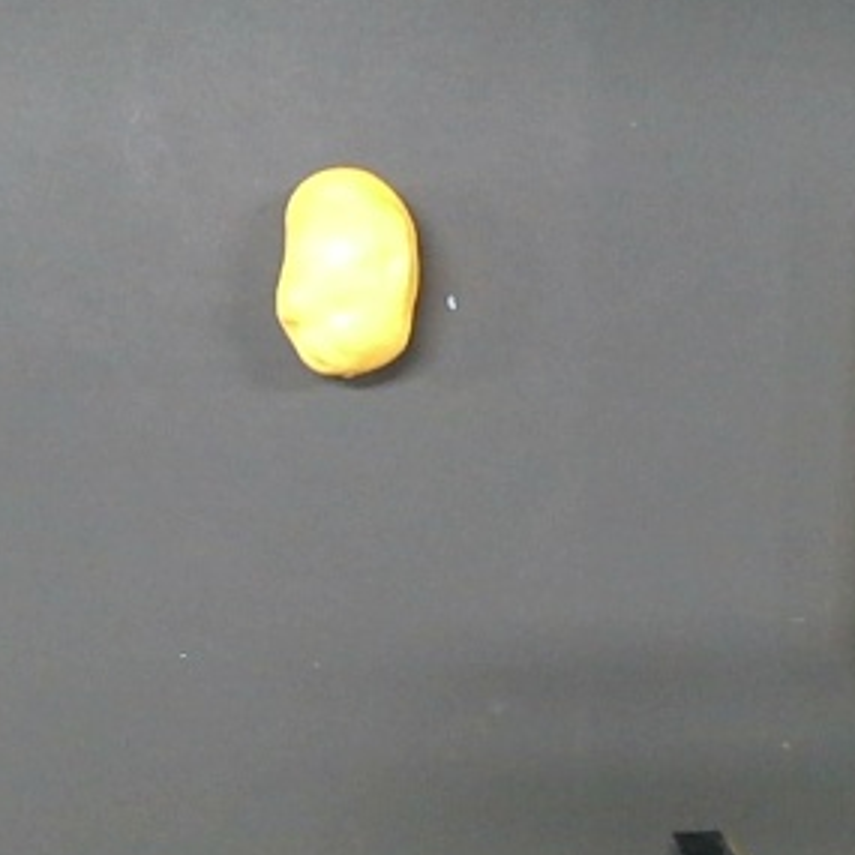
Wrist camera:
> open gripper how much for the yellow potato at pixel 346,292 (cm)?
6.0
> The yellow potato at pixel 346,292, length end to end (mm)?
92
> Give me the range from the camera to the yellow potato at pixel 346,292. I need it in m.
0.513
